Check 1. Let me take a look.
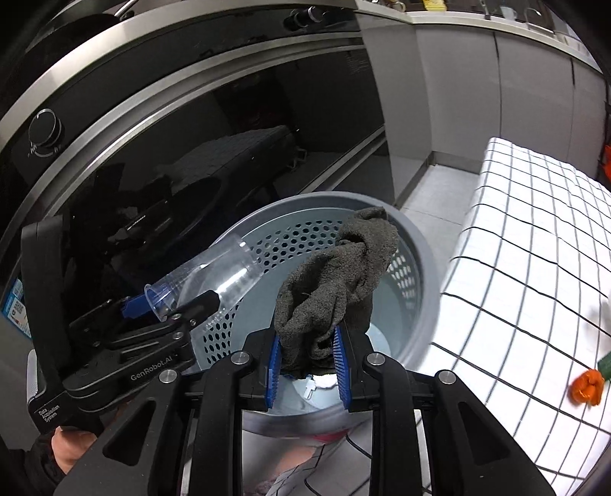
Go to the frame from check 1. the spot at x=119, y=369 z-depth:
7.7 centimeters
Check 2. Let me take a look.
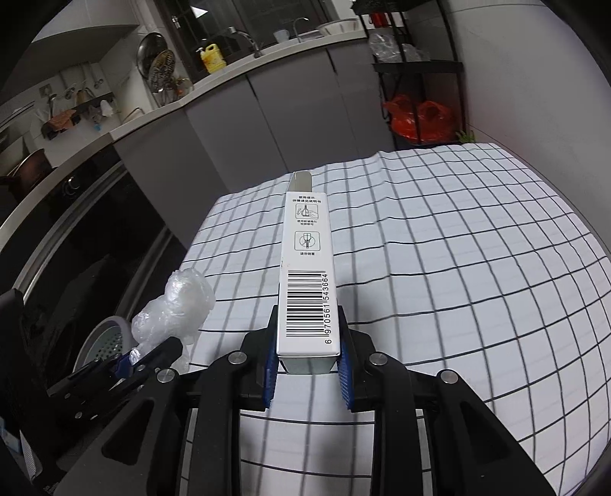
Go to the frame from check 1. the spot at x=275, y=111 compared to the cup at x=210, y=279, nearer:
the cup at x=210, y=279
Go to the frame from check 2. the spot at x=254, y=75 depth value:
73.7 centimeters
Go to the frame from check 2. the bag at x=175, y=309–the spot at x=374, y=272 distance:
19.3 centimeters
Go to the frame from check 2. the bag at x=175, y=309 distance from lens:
15.7 centimeters
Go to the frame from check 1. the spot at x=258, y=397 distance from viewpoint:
6.4 centimeters
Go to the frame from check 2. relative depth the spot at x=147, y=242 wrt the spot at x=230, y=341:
37.9 centimeters
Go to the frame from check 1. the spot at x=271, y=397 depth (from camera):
6.8 centimeters
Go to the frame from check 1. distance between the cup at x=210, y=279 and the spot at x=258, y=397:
13.5 centimeters
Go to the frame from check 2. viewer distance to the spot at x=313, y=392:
17.9 centimeters
